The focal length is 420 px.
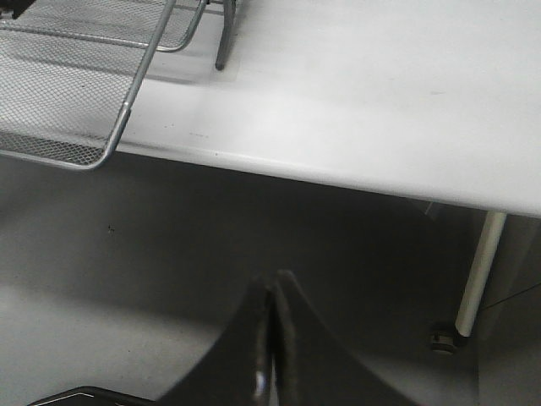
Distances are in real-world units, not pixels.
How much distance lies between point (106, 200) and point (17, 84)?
0.812 meters

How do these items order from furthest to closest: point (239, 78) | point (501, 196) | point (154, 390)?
1. point (154, 390)
2. point (239, 78)
3. point (501, 196)

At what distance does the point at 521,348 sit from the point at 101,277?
0.983 m

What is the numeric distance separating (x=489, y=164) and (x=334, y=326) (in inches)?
29.18

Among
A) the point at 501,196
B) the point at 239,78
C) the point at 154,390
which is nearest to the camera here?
the point at 501,196

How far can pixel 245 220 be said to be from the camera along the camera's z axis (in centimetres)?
119.9

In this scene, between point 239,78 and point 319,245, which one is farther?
point 319,245

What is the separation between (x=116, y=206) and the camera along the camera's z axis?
1.231 metres

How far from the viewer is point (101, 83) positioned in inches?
18.33

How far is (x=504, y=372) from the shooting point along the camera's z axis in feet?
2.633

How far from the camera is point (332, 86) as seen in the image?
1.528 ft

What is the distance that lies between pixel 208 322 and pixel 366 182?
31.12 inches

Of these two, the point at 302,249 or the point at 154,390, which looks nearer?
the point at 154,390

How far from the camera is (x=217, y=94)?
461mm

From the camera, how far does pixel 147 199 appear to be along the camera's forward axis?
4.062ft

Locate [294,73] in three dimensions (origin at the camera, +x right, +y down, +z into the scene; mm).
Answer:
(30, -137, 475)

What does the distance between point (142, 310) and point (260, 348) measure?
3.626 ft

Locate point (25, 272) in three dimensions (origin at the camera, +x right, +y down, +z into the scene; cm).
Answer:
(-66.3, 21.8, 115.1)

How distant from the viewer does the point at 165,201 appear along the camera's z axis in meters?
1.233

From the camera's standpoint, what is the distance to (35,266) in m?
1.159

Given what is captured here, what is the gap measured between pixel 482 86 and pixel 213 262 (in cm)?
84.6

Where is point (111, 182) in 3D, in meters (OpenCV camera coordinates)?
(-0.474, -0.033, 1.265)
